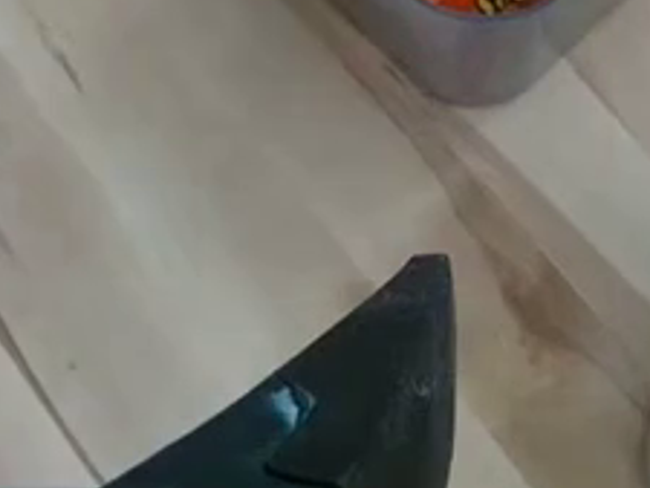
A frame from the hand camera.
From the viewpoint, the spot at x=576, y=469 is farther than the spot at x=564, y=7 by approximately 4.6 cm.
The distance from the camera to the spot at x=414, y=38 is 23.3 cm.
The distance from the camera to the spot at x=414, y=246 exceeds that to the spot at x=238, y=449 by 20.7 cm.
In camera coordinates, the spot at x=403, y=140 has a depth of 28.0 cm.
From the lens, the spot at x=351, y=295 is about 27.2 cm away.
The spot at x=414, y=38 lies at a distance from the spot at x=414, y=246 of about 6.6 cm.
